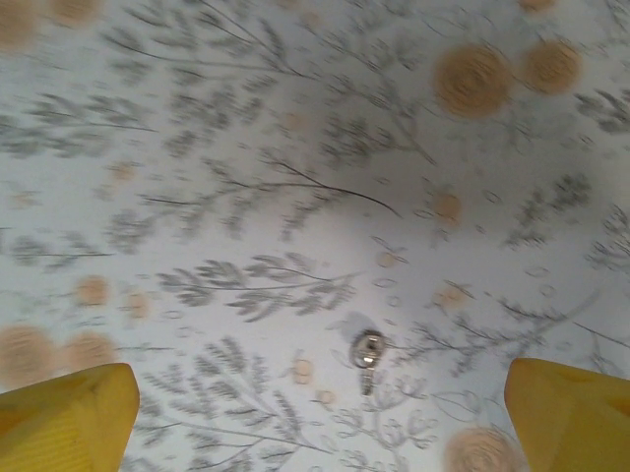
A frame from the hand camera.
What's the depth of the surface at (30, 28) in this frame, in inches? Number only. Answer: 8.4
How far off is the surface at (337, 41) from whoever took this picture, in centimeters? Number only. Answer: 20.3
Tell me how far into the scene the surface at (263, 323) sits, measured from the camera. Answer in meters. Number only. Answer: 0.209
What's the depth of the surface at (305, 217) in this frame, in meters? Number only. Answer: 0.206
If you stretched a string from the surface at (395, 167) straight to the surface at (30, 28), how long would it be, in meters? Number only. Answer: 0.217
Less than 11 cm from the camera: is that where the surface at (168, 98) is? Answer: No.
